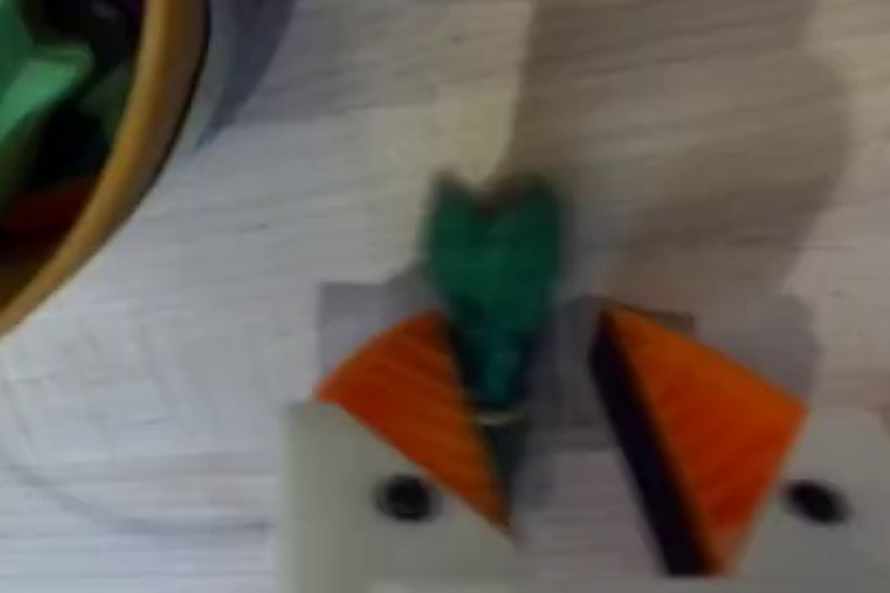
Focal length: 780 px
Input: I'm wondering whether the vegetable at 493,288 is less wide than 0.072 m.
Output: yes
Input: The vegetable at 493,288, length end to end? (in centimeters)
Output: 5.7 cm
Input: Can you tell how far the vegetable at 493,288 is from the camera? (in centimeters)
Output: 19.1 cm
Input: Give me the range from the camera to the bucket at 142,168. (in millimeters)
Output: 108 mm
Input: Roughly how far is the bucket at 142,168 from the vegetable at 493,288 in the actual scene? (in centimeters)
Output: 10.7 cm
